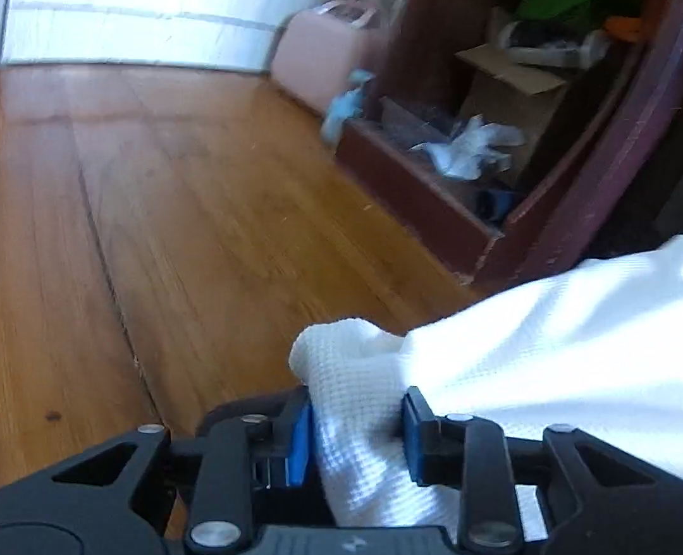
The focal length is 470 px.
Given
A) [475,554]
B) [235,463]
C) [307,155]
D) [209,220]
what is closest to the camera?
[475,554]

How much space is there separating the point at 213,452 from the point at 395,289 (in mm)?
440

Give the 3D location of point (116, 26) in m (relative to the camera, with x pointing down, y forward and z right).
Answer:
(-0.504, 0.772, -0.447)

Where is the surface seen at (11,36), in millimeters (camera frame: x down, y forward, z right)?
(-464, 647, -621)

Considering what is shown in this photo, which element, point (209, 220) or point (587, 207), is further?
point (209, 220)

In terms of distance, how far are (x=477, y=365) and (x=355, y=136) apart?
60.3 centimetres

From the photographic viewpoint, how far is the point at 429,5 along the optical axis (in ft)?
2.056

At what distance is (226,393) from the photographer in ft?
1.079

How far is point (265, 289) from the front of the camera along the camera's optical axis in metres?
0.437

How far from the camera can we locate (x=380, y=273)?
0.528 metres

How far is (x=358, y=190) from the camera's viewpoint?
68.3 cm

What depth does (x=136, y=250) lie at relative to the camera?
417 mm

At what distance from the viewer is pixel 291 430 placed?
0.103m

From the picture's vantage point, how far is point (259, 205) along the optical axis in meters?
0.553

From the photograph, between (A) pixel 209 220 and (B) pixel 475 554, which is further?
(A) pixel 209 220

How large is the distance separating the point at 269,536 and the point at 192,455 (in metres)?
0.034

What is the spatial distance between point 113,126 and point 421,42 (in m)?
0.474

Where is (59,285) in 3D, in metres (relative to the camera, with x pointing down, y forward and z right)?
(0.003, 0.349, -0.237)

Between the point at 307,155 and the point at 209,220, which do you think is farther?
the point at 307,155

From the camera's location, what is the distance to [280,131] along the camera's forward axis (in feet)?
2.546

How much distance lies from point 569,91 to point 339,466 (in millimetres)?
669

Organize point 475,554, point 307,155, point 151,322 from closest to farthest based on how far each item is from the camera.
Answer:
point 475,554 → point 151,322 → point 307,155

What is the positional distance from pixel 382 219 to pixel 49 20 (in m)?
0.740
